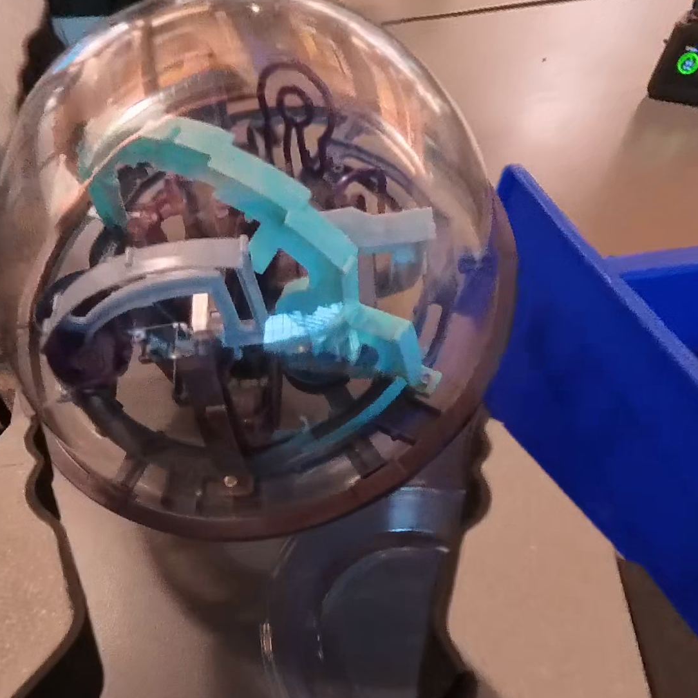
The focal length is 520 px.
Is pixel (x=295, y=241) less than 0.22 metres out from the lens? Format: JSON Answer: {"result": true}
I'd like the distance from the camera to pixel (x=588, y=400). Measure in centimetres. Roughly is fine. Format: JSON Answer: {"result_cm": 17}
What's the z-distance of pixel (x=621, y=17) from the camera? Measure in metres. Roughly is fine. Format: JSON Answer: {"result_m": 0.69}
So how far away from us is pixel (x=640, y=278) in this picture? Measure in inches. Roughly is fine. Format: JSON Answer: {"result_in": 10}
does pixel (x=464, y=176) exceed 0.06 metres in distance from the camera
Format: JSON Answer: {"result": true}
